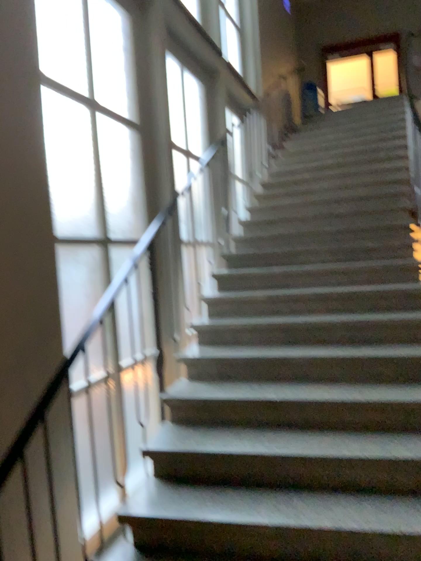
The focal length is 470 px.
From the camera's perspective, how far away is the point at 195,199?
13.0 ft

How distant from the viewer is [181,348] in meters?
3.67

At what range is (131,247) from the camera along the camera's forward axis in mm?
3293

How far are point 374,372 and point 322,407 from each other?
0.38m

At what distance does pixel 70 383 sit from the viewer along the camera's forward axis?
207 cm

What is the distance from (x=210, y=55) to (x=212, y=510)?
4.21m

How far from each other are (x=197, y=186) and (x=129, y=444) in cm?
217

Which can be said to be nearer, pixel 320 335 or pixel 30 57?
pixel 30 57

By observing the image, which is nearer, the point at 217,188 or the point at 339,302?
the point at 339,302

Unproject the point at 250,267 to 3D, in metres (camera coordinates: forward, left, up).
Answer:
(3.94, -0.34, 0.06)

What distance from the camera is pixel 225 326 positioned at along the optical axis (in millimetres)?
3266

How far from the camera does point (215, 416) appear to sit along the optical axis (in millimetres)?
2541

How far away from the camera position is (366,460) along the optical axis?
2.11m

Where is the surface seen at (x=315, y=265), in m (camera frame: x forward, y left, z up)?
(3.67, -0.83, 0.07)

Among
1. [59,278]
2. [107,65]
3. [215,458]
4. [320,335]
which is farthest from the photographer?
[107,65]

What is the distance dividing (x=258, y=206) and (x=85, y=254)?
2.49 meters

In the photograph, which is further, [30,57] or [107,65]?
[107,65]

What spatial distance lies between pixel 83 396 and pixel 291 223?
2876 mm

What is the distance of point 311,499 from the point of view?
2033 mm

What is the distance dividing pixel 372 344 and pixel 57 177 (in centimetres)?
208

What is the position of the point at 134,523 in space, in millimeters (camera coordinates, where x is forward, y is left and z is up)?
(2043, 329, -1082)

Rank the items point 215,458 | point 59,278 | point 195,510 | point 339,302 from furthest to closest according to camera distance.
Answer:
point 339,302, point 59,278, point 215,458, point 195,510

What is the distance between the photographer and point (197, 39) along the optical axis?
438 cm
